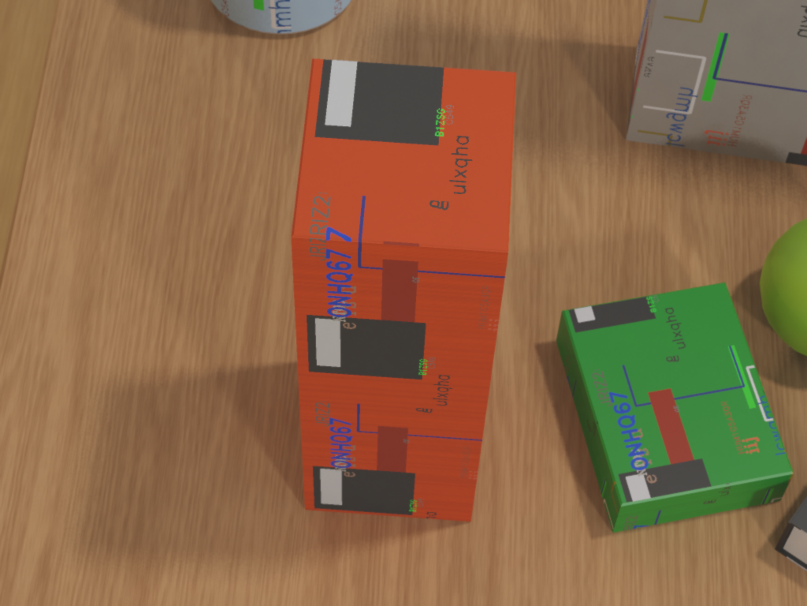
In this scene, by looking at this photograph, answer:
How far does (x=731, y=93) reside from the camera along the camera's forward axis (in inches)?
30.53

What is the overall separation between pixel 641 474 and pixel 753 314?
0.11m

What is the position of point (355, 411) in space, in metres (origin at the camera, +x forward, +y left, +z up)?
(0.643, 0.017, -0.038)

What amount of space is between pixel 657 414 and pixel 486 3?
0.24 m

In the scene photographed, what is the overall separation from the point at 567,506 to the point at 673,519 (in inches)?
1.65

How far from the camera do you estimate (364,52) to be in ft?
2.75

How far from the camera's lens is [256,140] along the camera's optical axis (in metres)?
0.81

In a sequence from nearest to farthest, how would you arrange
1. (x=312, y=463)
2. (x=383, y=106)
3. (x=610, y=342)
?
(x=383, y=106)
(x=312, y=463)
(x=610, y=342)

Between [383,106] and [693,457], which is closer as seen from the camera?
[383,106]

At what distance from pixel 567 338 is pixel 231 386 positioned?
0.14 m

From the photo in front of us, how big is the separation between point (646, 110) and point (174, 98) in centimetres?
21.3

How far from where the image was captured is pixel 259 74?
83.0cm

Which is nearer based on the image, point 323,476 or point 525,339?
point 323,476

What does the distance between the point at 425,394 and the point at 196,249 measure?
188mm

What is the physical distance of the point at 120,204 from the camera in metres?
0.79

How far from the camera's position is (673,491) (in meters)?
0.70

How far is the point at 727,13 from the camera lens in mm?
733

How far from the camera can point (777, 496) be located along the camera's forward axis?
0.72 metres

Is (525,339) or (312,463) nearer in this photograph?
(312,463)

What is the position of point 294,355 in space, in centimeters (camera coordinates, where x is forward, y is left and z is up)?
(75.5, 4.6, -2.2)

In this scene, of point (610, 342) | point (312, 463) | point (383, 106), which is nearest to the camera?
point (383, 106)

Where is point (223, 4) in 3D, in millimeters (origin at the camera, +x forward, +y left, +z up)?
(835, 83, 138)

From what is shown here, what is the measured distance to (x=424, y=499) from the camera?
2.302ft
